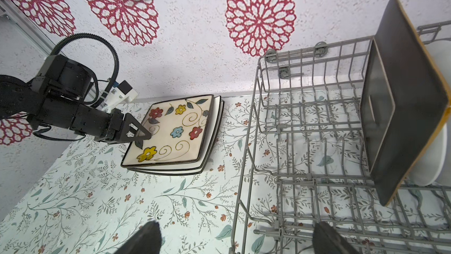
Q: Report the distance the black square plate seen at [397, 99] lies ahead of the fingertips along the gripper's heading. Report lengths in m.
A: 0.111 m
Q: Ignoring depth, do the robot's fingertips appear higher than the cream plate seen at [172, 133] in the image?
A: No
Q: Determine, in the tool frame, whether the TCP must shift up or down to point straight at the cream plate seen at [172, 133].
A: Down
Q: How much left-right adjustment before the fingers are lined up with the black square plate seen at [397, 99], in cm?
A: Right by 16.5 cm
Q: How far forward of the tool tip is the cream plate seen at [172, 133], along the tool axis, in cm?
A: 35.3 cm
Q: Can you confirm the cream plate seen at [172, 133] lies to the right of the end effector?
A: No
